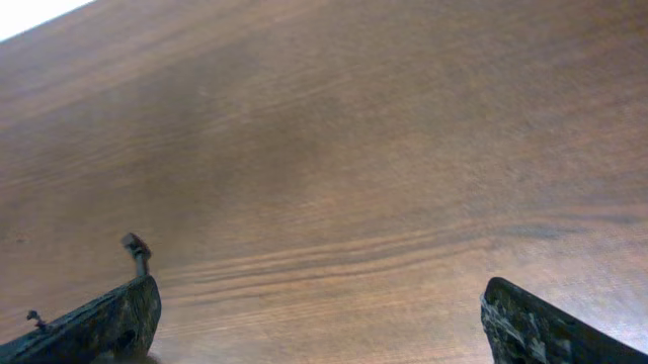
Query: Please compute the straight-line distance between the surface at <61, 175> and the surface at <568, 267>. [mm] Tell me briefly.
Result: They're about 524 mm apart.
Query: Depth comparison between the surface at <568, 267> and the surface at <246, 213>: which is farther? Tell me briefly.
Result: I think the surface at <246, 213>.
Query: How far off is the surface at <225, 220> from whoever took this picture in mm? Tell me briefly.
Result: The camera is 321 mm from the surface at <225, 220>.
